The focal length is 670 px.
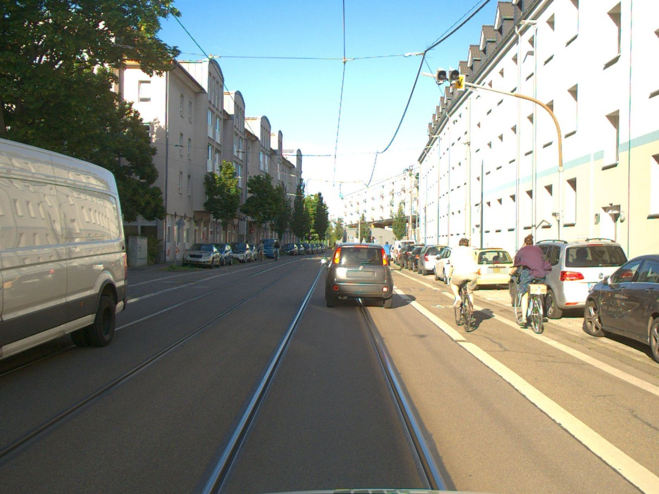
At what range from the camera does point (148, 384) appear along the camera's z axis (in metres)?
7.32

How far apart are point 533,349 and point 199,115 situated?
46089 millimetres

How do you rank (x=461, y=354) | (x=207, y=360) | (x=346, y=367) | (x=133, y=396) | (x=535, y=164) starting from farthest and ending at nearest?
(x=535, y=164), (x=461, y=354), (x=207, y=360), (x=346, y=367), (x=133, y=396)

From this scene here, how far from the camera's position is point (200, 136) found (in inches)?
2083

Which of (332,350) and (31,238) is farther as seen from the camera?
(332,350)

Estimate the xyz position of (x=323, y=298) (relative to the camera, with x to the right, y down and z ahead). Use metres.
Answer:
(-0.15, 1.37, 18.69)

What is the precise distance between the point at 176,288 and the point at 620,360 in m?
15.5

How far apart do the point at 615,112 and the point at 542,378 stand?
565 inches

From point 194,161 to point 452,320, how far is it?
41.9m

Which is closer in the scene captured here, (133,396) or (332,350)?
(133,396)

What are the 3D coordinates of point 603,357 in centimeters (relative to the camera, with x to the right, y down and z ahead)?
(404, 156, 970)

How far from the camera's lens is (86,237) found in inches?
358

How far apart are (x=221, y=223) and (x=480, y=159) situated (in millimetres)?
32106

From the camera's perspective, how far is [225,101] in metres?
64.1

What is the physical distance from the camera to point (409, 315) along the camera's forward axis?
49.1 ft

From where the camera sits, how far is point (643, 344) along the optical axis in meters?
10.5

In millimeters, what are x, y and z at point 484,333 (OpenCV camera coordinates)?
(2835, 1503, 12061)

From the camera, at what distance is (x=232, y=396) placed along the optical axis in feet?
22.0

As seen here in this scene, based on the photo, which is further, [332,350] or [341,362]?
[332,350]

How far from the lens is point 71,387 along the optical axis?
23.4ft

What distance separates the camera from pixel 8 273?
270 inches

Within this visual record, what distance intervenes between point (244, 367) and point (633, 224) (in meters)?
13.8

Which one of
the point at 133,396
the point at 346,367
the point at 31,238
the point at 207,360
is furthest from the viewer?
the point at 207,360
